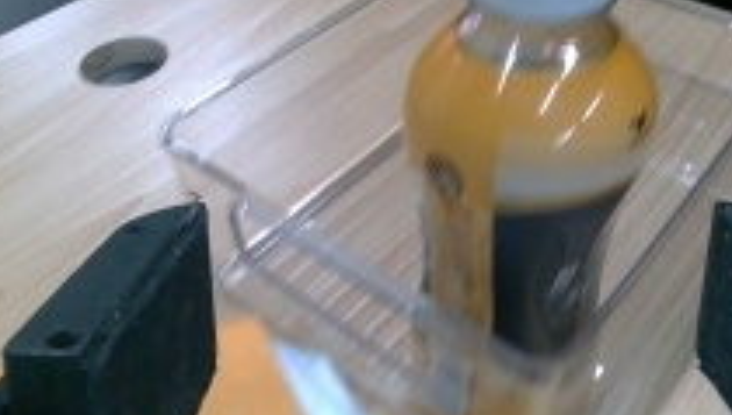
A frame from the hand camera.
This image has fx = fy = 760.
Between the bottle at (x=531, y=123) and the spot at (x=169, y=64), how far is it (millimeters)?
304
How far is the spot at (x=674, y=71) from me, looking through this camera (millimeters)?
395
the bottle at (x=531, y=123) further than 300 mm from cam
no
